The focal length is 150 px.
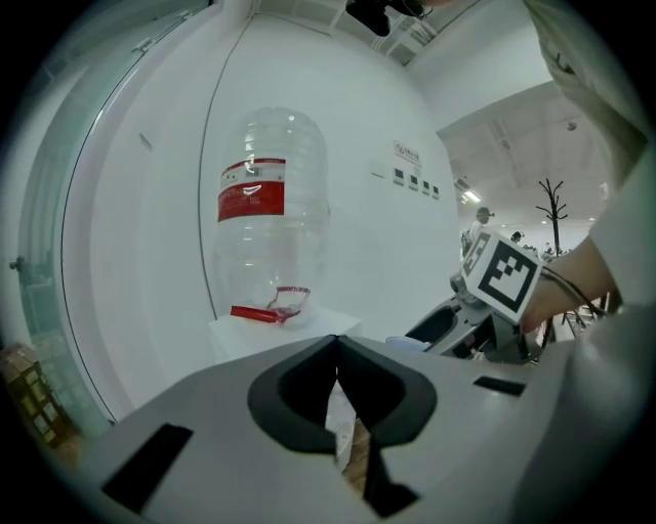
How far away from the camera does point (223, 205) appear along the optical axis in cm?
23.6

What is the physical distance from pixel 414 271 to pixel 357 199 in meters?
0.540

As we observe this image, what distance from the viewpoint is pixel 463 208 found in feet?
13.684

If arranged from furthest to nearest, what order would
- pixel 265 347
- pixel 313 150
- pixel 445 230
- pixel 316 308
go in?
pixel 445 230 → pixel 316 308 → pixel 313 150 → pixel 265 347

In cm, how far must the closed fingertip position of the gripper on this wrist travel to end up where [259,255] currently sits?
18.9

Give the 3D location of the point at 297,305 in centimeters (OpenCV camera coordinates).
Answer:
(-8.0, 11.0, 37.1)

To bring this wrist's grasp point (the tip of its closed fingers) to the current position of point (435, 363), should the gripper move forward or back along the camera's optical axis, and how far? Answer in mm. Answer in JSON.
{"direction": "back", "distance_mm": 53}

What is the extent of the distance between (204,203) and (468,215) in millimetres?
6667

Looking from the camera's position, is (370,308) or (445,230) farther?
(445,230)

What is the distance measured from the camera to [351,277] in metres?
0.665

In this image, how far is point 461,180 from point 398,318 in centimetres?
455.7

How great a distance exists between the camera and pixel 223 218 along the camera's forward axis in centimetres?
23.7

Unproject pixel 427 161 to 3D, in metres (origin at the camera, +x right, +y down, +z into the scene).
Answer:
(0.738, -0.759, 0.930)

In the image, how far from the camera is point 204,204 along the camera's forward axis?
420 mm

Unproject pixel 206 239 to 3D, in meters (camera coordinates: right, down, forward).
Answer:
(-0.407, -0.071, 0.429)

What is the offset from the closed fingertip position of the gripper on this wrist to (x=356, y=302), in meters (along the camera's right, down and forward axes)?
(0.110, 0.133, 0.570)

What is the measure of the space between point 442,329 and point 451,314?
3.0cm

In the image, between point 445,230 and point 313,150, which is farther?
point 445,230

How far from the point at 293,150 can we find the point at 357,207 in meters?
0.475

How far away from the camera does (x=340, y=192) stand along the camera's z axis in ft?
2.088

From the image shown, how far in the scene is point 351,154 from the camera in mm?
655

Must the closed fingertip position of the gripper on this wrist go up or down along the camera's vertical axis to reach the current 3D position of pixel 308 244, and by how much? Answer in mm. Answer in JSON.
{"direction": "up", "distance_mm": 87}

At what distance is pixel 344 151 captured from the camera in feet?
2.101

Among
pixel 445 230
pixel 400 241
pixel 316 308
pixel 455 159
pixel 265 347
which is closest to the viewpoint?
pixel 265 347

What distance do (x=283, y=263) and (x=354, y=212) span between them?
497 millimetres

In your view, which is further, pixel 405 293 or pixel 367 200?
pixel 405 293

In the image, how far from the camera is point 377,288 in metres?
0.730
